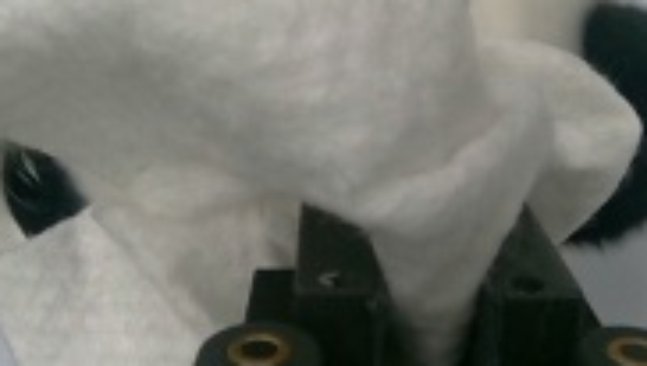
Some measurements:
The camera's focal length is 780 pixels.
The front-to-back separation from the crumpled white wipe at x=250, y=47 back to the surface at x=136, y=360 is 1.5in.
The distance from the surface at x=392, y=254 to the crumpled white wipe at x=250, y=47 is 1.0in.
The distance between the lens and the surface at x=510, y=12 is 4.5in.
Measured from the camera, the surface at x=389, y=190 is 3.0in away.
Of the surface at x=563, y=79 and the surface at x=346, y=44, the lower depth value goes to the surface at x=346, y=44.
From the lens, the surface at x=392, y=254 is about 3.2in away.
The surface at x=122, y=314 appears at a camera distance of 4.5in.
